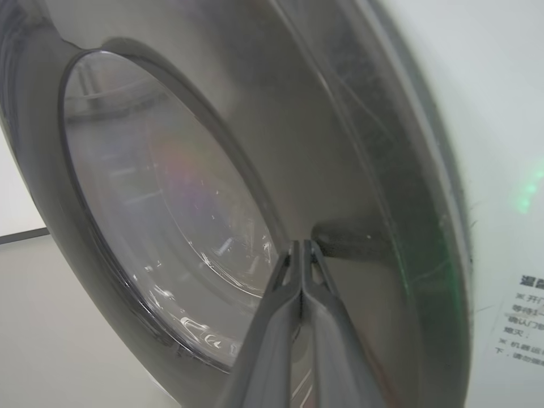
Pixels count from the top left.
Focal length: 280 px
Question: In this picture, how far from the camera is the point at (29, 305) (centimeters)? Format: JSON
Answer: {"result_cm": 94.3}

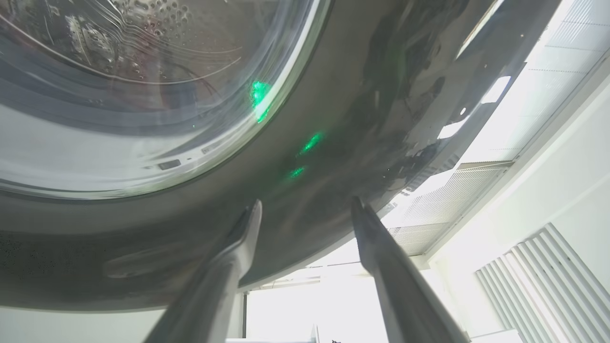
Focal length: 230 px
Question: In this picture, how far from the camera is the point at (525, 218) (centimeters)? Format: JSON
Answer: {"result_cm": 166.1}

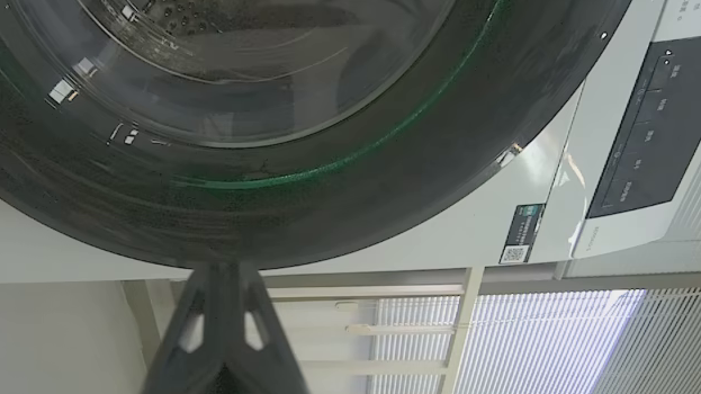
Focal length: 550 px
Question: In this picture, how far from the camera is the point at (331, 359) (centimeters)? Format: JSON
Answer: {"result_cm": 182.2}

